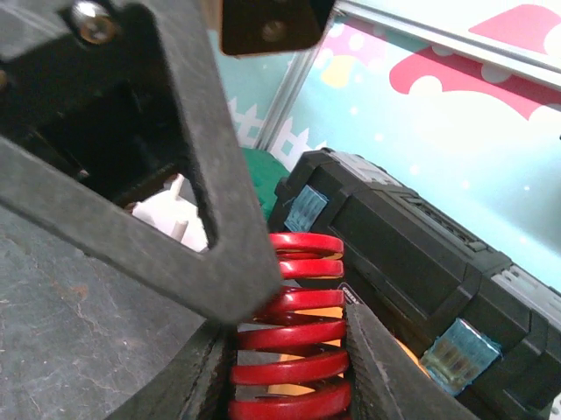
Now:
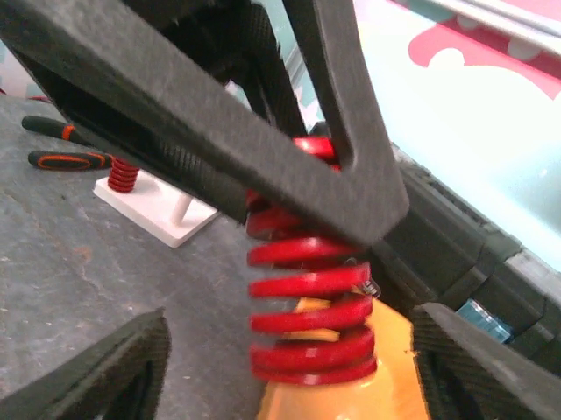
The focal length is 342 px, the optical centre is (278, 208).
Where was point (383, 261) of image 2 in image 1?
[372, 284]
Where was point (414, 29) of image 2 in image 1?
[393, 59]
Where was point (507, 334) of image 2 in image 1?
[497, 353]
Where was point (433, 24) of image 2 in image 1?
[410, 54]
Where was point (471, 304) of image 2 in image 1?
[459, 323]
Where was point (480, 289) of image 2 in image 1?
[467, 307]
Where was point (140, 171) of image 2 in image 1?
[136, 209]
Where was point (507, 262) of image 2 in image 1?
[492, 279]
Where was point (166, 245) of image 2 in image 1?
hidden
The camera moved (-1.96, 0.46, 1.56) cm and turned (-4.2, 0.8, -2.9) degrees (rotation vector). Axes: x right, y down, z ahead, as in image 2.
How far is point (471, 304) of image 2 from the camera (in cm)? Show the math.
Same point in image 1: (459, 323)
Lens distortion: small
Without the rotation = (459, 323) rotated by (4.2, -0.8, 2.9) degrees = (444, 304)
Parallax in x = 444 − 471 = -27 px
Pixels from centre = 444 − 278 = 166 px
Depth = (focal length × move right − pixels from centre × move ahead) ÷ parallax = (342 × (-1.96) − 166 × 1.56) ÷ (-27) = (-670.32 − 258.96) ÷ (-27) = -929.28 ÷ (-27) = 34.4 cm
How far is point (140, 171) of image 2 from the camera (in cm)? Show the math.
Same point in image 1: (136, 209)
Lens distortion: small
Without the rotation = (136, 209) rotated by (4.2, -0.8, 2.9) degrees = (131, 176)
Parallax in x = 131 − 140 = -9 px, too small to triangulate
Depth by eye ≈ 44.4 cm
